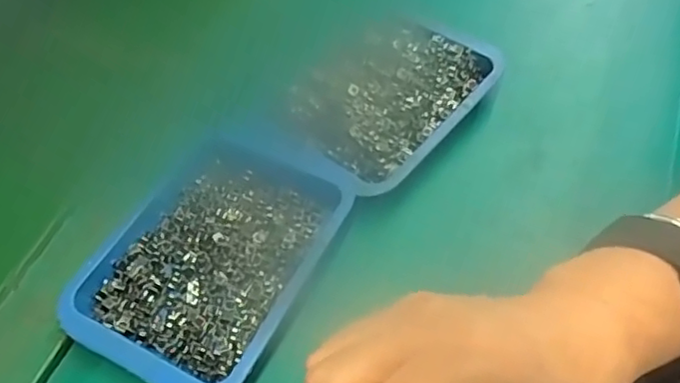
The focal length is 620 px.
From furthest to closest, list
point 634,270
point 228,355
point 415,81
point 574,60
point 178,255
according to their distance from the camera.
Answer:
1. point 574,60
2. point 415,81
3. point 178,255
4. point 228,355
5. point 634,270

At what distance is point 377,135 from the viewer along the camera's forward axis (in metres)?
0.392

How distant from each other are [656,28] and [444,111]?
0.196 meters

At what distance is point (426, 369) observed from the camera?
0.192 metres

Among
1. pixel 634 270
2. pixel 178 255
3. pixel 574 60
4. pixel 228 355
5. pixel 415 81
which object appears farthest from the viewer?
pixel 574 60

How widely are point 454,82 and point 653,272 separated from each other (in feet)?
0.662

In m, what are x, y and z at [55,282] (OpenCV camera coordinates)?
(-0.166, 0.053, 0.362)

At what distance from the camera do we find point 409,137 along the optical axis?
39.4 cm

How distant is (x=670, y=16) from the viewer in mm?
474

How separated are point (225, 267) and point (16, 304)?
0.397ft

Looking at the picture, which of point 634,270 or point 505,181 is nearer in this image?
point 634,270

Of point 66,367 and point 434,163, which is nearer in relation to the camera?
point 66,367

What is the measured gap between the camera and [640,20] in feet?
1.558

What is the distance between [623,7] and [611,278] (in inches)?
12.60

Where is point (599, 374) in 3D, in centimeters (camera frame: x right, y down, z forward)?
(9.1, 6.4, 21.6)

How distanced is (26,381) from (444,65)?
316 mm

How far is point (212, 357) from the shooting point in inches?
13.02

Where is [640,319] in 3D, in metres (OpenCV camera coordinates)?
(0.113, 0.048, 0.233)

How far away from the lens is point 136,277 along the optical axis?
35.9 centimetres

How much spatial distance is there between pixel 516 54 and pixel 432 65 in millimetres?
92

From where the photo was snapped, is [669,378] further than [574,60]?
No

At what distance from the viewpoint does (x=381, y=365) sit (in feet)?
0.642

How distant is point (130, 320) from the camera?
13.58 inches
